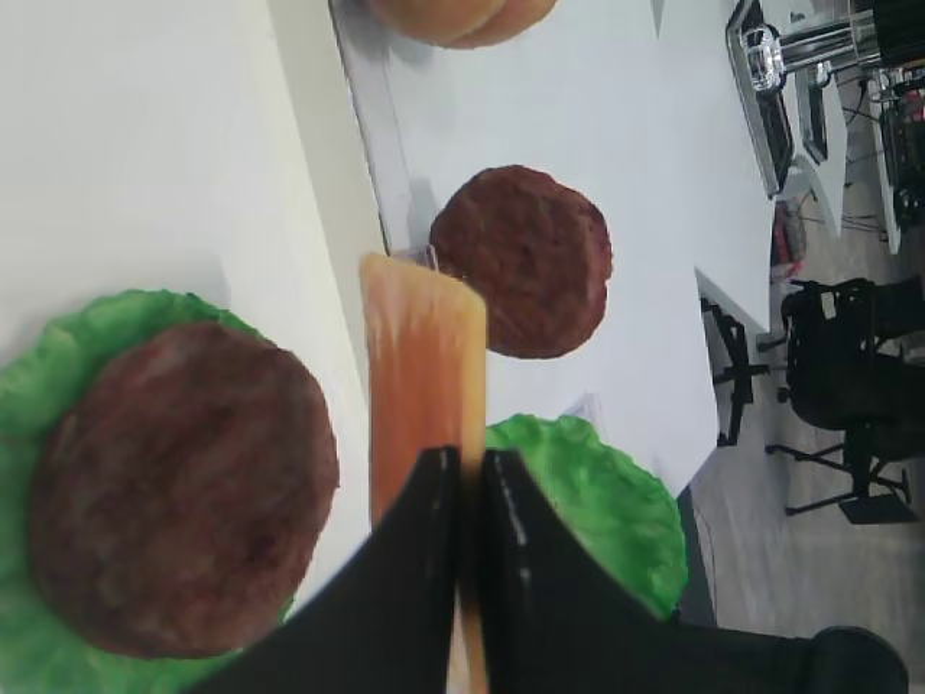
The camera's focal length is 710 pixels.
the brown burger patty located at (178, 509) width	8.3 centimeters
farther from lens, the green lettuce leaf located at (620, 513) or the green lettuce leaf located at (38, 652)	the green lettuce leaf located at (620, 513)
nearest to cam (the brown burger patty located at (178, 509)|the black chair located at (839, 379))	the brown burger patty
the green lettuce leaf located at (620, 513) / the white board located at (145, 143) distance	24.9 centimeters
